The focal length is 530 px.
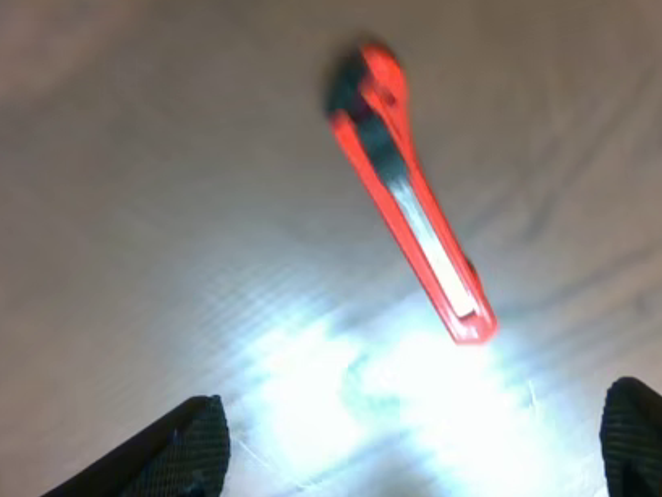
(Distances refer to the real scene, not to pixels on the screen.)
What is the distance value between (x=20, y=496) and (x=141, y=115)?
0.680ft

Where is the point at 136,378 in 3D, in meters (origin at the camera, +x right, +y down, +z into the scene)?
(-0.093, 0.063, 0.270)

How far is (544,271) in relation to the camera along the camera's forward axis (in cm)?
25.7

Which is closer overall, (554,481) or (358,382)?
(358,382)

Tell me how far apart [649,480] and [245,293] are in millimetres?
206

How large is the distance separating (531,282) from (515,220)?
3.5 centimetres

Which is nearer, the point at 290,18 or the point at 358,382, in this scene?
the point at 290,18

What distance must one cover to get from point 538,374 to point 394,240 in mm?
113

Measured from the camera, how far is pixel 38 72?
0.739ft

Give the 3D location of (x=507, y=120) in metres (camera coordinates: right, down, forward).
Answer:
(0.081, -0.059, 0.233)

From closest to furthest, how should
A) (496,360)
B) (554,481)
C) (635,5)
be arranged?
(635,5) → (496,360) → (554,481)

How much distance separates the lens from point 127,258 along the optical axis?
0.822 feet

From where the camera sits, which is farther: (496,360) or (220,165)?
(496,360)

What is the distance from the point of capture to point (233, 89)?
0.23 m

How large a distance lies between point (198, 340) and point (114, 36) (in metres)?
0.14

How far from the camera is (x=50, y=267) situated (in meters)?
0.25

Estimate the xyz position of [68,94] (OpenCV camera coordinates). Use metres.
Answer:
(-0.106, -0.063, 0.228)

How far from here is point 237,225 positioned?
0.809ft

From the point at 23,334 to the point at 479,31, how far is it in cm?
24.9

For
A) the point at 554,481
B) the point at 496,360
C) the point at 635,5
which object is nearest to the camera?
the point at 635,5

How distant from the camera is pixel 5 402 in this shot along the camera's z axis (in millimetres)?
272

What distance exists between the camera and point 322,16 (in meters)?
0.22

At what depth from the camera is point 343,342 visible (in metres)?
0.27
